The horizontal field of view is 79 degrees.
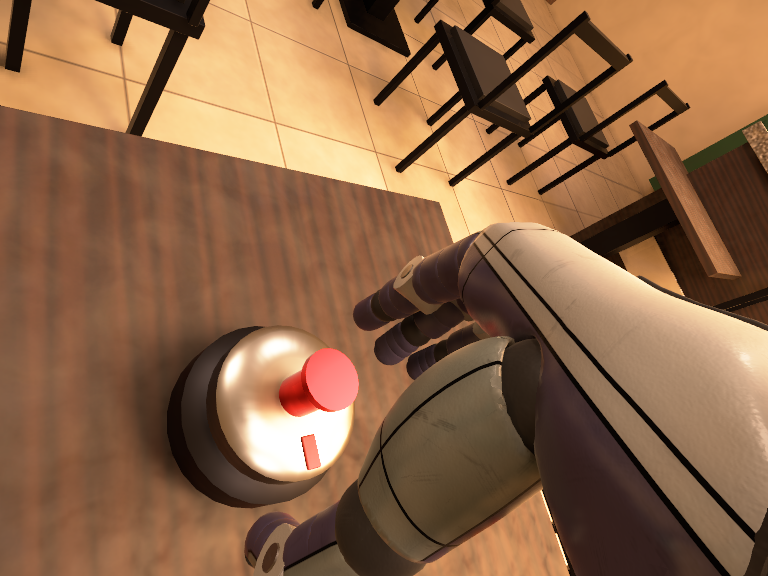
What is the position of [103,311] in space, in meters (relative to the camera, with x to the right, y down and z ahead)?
(-0.217, 0.018, 0.361)

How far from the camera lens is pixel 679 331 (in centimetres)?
6.3

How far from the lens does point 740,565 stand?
45mm

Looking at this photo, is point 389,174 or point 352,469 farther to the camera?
point 389,174

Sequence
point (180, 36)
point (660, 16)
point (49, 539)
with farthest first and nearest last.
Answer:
point (660, 16), point (180, 36), point (49, 539)

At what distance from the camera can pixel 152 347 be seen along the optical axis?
14.70 inches

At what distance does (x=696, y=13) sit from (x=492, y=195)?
3.864 m

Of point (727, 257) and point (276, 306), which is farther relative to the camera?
point (727, 257)

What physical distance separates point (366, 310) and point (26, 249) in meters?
0.301

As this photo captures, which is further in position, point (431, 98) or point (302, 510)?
point (431, 98)

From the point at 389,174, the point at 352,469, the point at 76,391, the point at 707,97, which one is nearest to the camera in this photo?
the point at 76,391

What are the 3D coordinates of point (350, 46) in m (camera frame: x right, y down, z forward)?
(-0.164, -1.185, 2.290)

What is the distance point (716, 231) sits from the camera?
237.6 cm

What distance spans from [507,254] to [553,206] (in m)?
3.302

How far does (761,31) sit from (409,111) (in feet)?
13.262

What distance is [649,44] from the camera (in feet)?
16.160

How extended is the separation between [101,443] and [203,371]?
0.264 ft

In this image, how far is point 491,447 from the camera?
3.09 inches

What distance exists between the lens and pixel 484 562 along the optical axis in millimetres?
504

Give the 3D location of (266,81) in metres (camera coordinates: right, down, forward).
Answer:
(-0.447, -0.786, 1.777)

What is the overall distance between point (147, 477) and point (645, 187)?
5582mm

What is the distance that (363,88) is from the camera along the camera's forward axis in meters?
2.209

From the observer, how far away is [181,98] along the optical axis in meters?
1.479
